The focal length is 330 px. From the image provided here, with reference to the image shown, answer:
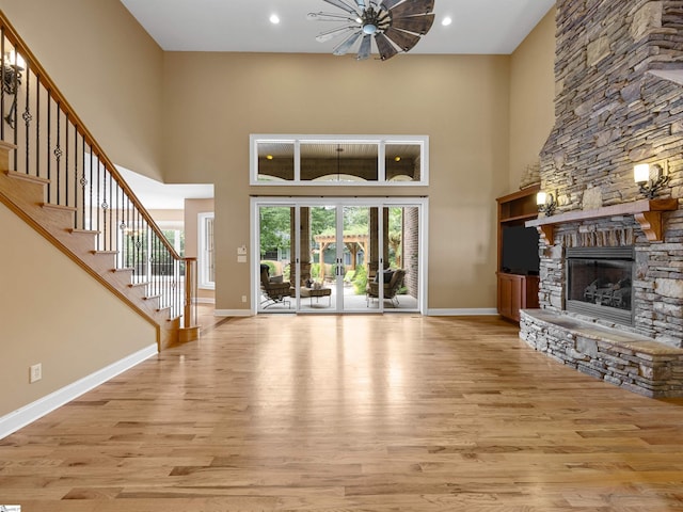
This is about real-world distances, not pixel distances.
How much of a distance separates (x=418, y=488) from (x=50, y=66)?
608 centimetres

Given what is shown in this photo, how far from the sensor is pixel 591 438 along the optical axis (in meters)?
2.36

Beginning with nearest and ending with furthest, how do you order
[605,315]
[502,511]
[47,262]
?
1. [502,511]
2. [47,262]
3. [605,315]

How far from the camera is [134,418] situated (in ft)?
8.69

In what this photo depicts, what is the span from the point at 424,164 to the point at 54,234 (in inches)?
242

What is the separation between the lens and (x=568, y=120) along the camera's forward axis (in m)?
4.72

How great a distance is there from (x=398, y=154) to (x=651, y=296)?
4.91 meters

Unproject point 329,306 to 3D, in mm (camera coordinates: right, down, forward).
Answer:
(-264, 1091, 7172)

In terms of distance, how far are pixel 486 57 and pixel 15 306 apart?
8.34 meters

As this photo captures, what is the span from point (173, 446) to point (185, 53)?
7387 mm

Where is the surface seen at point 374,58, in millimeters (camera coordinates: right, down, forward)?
(655, -3982, 6703)

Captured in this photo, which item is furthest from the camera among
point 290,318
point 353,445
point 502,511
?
point 290,318

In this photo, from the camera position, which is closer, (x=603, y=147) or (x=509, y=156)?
(x=603, y=147)

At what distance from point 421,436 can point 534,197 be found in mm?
5447

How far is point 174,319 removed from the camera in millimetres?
4754

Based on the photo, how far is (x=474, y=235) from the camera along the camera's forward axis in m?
7.00

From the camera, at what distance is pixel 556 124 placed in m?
5.01

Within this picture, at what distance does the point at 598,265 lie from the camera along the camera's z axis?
4273mm

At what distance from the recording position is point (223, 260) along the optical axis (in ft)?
22.9

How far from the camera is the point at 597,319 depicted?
4.11 metres

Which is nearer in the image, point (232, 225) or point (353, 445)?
point (353, 445)

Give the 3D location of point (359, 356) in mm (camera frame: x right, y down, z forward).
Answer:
(220, 1261, 4168)

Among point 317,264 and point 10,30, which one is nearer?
point 10,30
